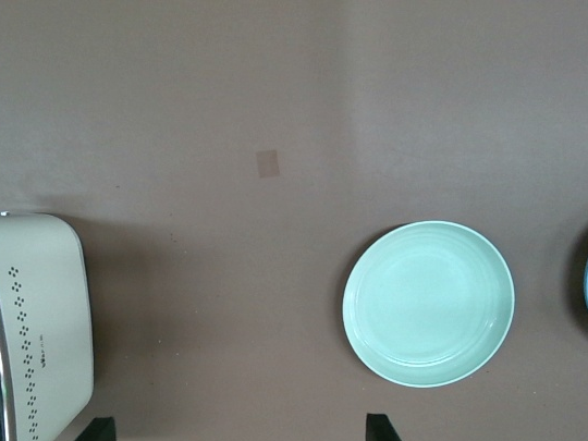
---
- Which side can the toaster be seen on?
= left
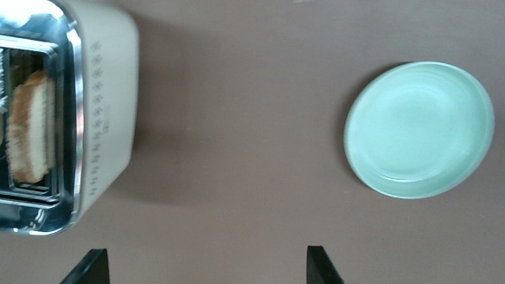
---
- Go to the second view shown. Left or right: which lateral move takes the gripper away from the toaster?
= right
